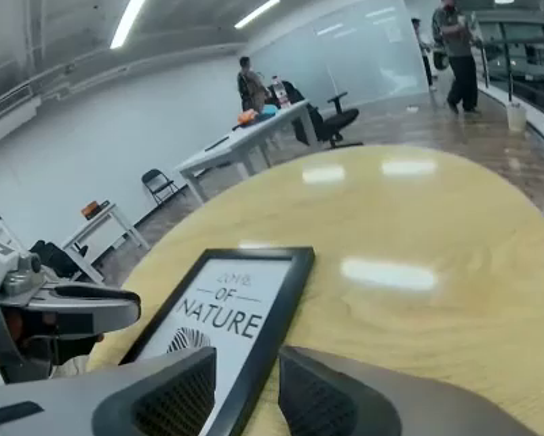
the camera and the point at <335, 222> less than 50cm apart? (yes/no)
Yes.
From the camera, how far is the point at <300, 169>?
43cm.
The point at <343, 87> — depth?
485cm.
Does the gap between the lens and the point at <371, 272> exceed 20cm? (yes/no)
No.
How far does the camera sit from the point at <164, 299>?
24cm.
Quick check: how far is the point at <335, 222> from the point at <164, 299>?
24cm.
